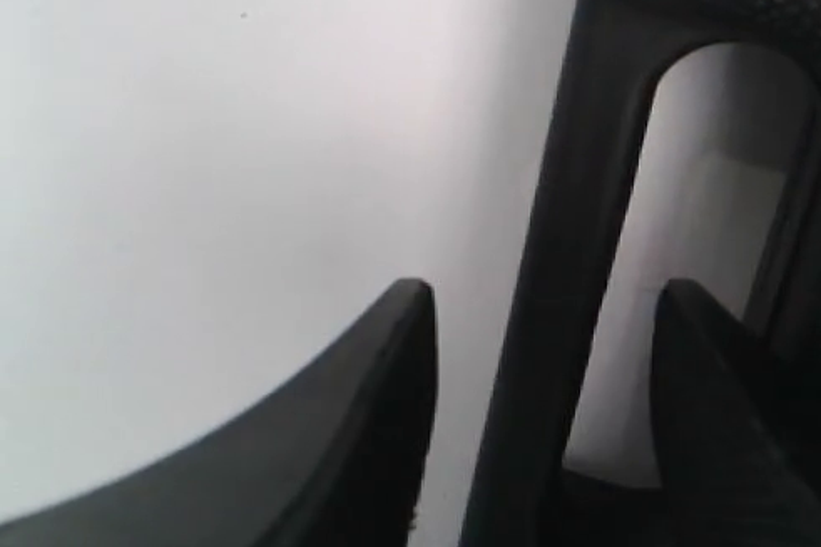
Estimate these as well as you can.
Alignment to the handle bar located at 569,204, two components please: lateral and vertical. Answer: right: 0.004 metres, up: 0.022 metres
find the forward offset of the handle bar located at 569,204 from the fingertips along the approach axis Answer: 0.014 metres
